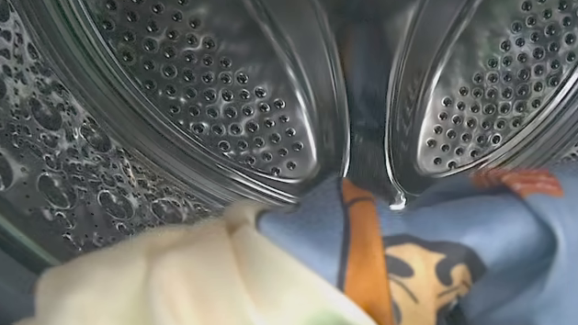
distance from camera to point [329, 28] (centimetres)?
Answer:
about 30.4 centimetres
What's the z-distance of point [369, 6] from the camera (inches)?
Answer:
about 11.3 inches
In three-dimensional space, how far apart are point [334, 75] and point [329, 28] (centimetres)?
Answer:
about 3.3 centimetres
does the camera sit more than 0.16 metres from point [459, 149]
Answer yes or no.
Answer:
yes
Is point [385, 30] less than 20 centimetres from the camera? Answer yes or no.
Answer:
no
